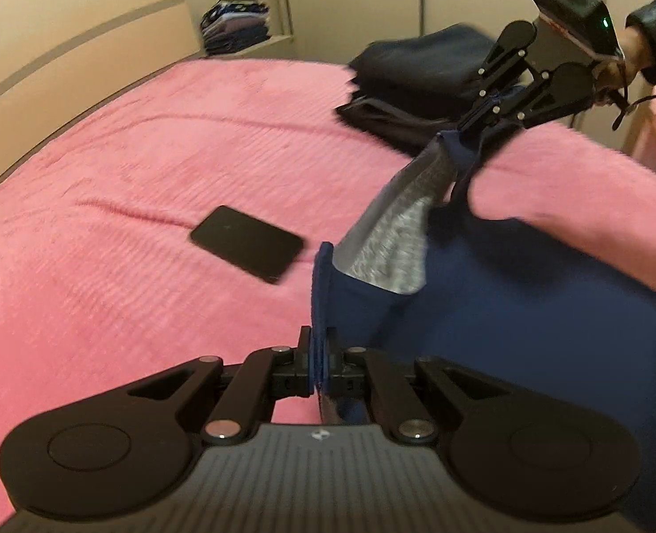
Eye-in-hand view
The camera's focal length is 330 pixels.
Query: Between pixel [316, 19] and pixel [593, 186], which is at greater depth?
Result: pixel [316, 19]
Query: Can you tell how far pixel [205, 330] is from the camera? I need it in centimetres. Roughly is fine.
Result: 34 centimetres
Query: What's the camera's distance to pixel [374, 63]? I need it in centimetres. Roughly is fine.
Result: 48 centimetres
